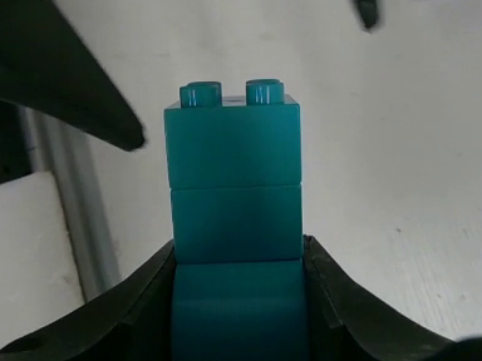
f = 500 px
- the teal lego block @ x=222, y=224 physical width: 18 mm
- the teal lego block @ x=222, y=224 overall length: 31 mm
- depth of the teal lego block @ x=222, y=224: 119 mm
